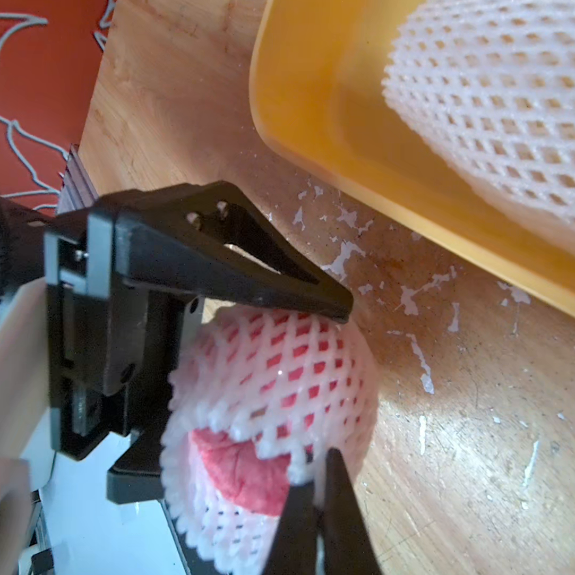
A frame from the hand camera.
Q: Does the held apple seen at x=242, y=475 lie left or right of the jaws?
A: left
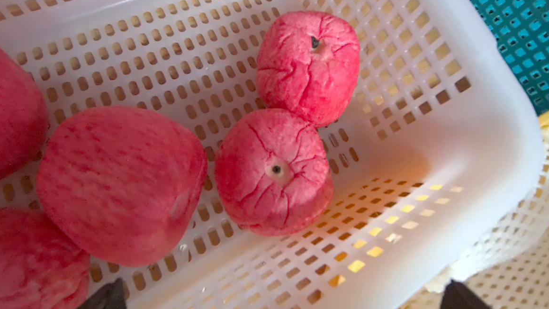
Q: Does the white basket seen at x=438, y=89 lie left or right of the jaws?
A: right
